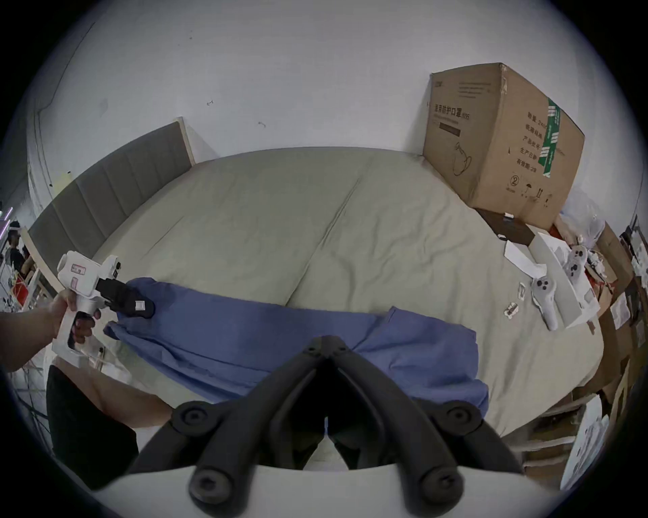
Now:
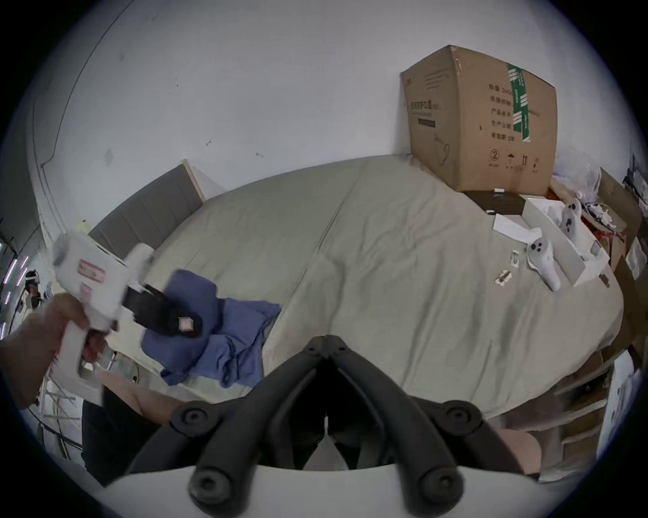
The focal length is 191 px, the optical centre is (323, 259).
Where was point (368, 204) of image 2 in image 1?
[380, 200]
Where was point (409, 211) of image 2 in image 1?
[424, 218]
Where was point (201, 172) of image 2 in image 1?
[196, 133]
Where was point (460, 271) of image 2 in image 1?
[474, 295]
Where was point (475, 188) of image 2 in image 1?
[487, 207]
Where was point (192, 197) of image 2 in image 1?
[182, 158]
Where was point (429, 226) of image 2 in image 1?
[444, 239]
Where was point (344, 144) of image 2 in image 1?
[355, 130]
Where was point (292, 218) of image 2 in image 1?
[292, 199]
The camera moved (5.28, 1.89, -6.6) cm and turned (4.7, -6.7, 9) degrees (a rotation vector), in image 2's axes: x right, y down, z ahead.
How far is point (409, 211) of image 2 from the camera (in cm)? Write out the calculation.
Same point in image 1: (424, 218)
Lens distortion: too large to triangulate
Estimated depth ≈ 48.2 cm
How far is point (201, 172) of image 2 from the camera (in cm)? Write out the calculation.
Same point in image 1: (196, 133)
Lens distortion: too large to triangulate
Estimated depth ≈ 115.6 cm
